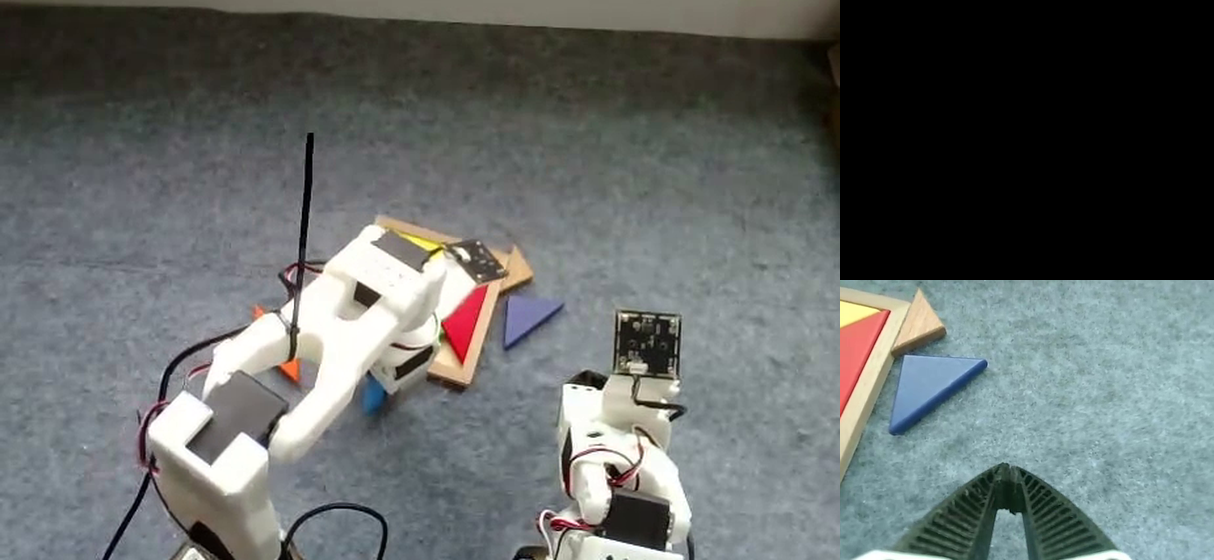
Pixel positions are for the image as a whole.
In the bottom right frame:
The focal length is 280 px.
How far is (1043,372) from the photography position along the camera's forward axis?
0.174 metres

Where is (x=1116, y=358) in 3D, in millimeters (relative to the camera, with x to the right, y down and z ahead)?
(57, -39, 180)

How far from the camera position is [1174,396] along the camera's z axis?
0.171 meters

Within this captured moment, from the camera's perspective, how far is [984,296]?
0.192m

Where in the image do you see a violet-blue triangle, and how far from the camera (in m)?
(927, 387), 0.157 m

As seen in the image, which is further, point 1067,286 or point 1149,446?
point 1067,286

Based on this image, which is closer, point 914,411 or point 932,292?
point 914,411

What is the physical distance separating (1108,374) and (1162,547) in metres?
0.099

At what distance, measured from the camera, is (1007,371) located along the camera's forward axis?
0.568 feet

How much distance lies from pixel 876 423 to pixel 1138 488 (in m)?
0.147

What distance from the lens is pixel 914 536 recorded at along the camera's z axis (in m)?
0.083

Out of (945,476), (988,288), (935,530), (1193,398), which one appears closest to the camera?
(935,530)

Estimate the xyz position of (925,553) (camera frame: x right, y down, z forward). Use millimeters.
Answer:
(-27, 36, 77)

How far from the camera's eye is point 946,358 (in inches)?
6.44

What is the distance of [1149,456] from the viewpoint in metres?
0.158

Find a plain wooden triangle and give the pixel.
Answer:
[919, 326]

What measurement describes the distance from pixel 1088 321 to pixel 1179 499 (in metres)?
0.121

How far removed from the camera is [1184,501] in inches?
5.98

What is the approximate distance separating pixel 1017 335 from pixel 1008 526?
11.5cm
